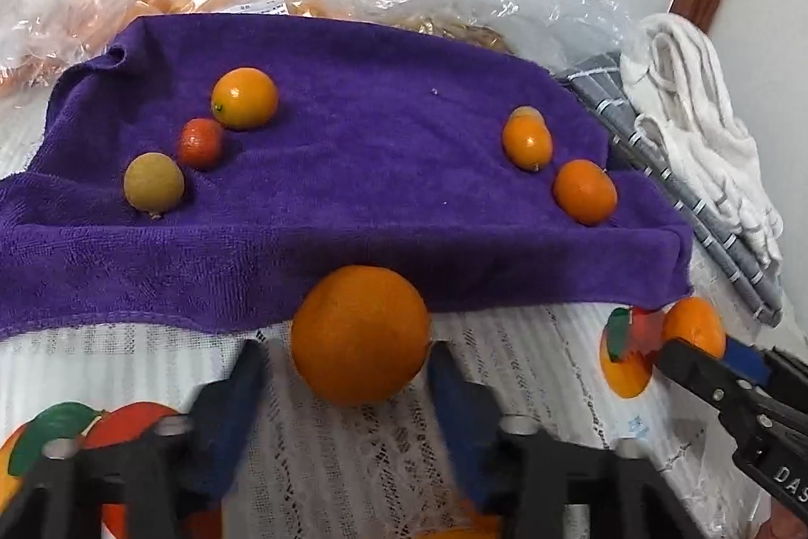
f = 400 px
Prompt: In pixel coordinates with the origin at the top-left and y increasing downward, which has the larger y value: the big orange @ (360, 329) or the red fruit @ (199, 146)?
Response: The big orange

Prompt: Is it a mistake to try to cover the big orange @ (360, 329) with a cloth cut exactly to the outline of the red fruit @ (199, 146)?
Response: Yes

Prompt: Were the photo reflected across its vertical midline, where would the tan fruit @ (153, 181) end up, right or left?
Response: Right

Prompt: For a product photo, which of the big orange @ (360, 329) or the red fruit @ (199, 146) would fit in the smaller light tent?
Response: The red fruit

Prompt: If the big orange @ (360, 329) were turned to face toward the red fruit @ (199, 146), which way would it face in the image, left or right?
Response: Left

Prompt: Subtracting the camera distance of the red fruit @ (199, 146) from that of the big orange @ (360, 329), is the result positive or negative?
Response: Negative

